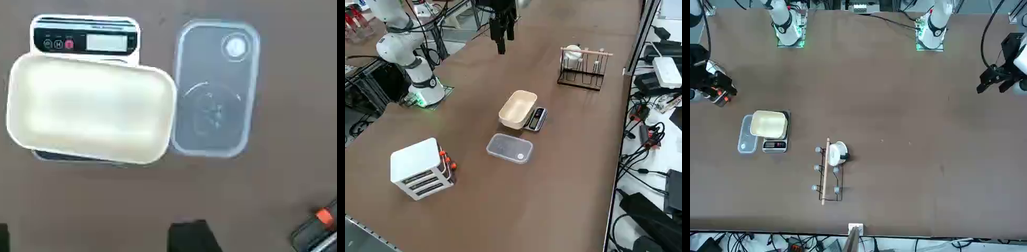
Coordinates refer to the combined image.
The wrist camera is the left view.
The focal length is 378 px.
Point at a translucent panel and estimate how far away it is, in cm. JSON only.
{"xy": [214, 101], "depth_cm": 53.5}
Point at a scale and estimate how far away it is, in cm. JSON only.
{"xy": [85, 38], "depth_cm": 50.7}
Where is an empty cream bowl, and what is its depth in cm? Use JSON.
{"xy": [91, 111], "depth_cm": 51.1}
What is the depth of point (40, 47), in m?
0.51
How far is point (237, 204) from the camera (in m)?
0.57
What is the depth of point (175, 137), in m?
0.55
